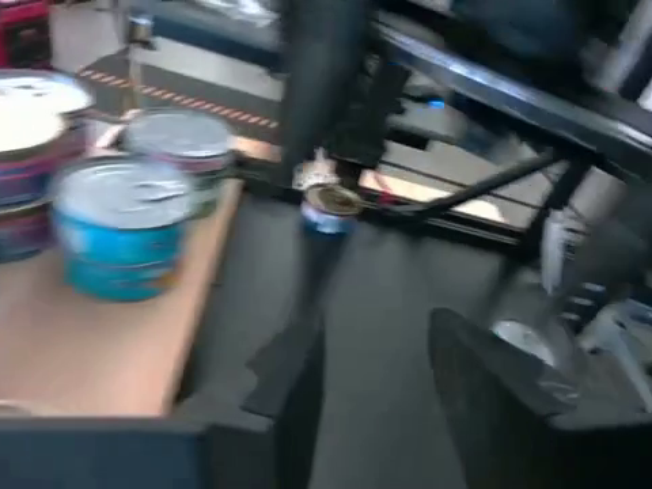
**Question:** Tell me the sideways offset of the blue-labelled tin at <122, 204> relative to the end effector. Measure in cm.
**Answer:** left 14.9 cm

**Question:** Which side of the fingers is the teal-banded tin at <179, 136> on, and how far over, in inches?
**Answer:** left 5.7 in

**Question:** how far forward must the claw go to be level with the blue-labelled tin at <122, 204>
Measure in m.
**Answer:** 0.175 m

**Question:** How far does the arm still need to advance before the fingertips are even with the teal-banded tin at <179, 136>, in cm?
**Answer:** 28.0 cm

